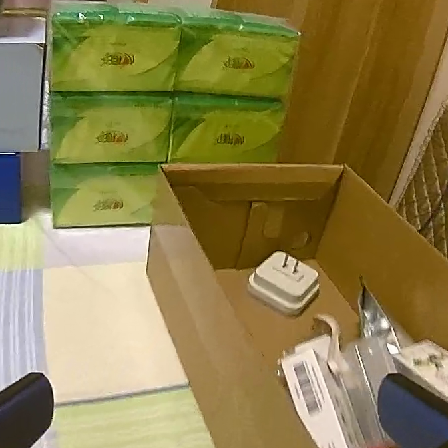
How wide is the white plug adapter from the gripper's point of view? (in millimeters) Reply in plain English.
Side to side, the width of the white plug adapter is about 65mm.

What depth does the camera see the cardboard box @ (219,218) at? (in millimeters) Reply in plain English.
The z-distance from the camera to the cardboard box @ (219,218) is 500mm.

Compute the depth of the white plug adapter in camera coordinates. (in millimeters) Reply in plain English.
The scene depth at the white plug adapter is 504mm.

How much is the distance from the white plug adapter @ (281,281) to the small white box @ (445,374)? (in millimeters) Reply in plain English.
In the real scene, the white plug adapter @ (281,281) and the small white box @ (445,374) are separated by 217mm, point to point.

